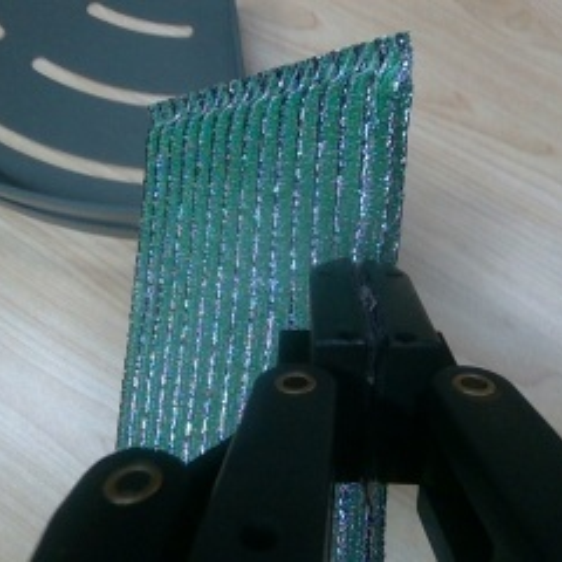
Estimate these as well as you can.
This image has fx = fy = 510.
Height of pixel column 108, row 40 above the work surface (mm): 0
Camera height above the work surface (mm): 227
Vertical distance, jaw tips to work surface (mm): 116
